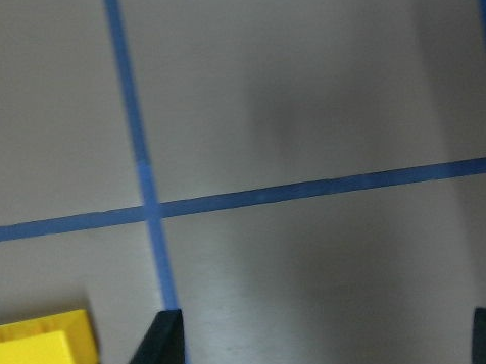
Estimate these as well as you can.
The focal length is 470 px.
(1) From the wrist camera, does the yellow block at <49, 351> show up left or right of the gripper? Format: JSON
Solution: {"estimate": "left"}
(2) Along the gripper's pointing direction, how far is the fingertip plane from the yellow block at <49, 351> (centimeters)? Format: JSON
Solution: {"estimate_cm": 12}
